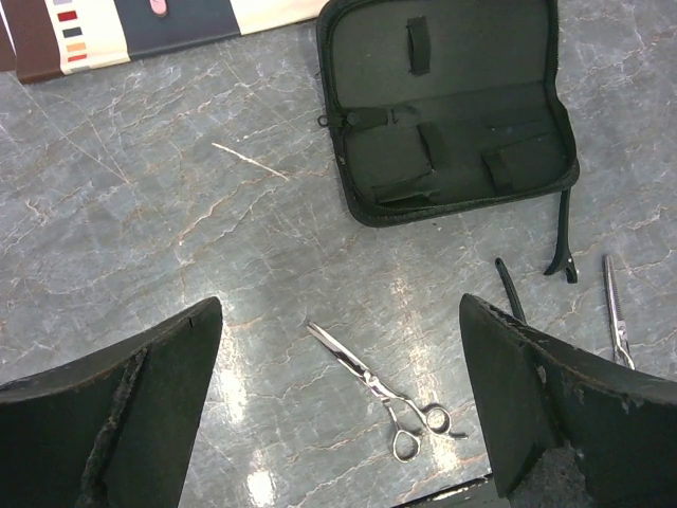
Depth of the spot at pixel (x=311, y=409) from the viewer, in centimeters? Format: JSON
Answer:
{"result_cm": 34.2}
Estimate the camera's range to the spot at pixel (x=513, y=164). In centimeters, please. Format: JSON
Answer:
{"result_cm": 36.6}
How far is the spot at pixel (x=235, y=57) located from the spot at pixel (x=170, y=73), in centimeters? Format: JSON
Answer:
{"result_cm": 5.5}
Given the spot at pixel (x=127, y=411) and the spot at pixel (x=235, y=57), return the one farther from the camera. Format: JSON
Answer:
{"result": "spot at pixel (x=235, y=57)"}
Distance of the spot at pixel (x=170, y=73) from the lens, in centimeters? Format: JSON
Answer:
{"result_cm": 34.4}
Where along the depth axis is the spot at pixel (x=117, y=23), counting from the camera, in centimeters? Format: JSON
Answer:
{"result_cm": 33.7}
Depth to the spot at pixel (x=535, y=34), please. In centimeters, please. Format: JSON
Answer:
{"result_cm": 36.6}
